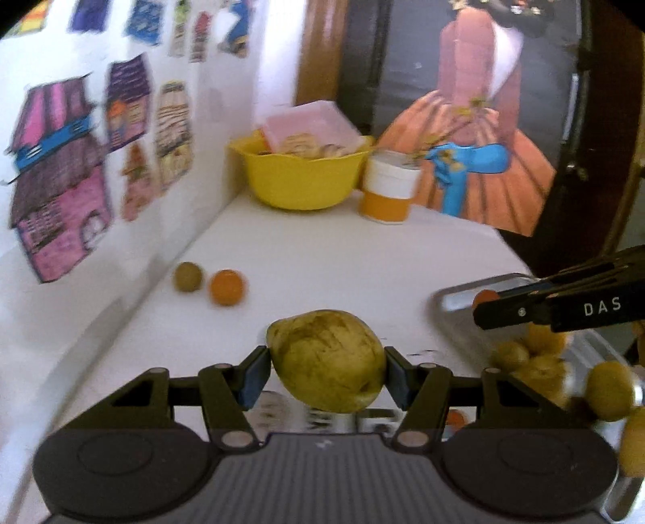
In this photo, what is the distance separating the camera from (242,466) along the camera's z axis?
48 mm

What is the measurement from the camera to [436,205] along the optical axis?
801mm

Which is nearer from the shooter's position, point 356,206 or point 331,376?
point 331,376

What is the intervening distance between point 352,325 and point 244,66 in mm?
444

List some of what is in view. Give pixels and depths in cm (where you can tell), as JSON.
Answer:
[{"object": "small green fruit", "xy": [188, 276], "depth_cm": 24.6}, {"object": "wall", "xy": [53, 258]}, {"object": "yellow-green pear", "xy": [327, 359], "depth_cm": 12.4}, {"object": "orange dress", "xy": [494, 195], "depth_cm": 76.2}, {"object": "yellow bowl", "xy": [298, 181], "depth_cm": 38.2}, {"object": "orange-and-white cup", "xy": [389, 192], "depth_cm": 42.3}]

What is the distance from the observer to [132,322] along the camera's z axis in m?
0.210

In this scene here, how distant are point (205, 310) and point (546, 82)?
100.3cm

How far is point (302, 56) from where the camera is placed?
16.93 inches

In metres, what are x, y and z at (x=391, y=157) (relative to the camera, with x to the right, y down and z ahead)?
(0.100, -0.183, 0.417)

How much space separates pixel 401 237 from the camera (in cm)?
42.0

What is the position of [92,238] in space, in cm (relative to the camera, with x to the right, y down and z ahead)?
(-15.0, -2.6, 14.9)

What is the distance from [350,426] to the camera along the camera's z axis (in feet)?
0.563

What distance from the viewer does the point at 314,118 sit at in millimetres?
420

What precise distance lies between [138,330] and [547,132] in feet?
3.400

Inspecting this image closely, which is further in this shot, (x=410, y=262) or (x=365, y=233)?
(x=365, y=233)

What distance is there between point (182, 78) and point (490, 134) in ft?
2.540

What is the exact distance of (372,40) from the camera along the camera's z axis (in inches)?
22.31

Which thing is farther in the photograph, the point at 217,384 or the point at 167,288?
the point at 167,288
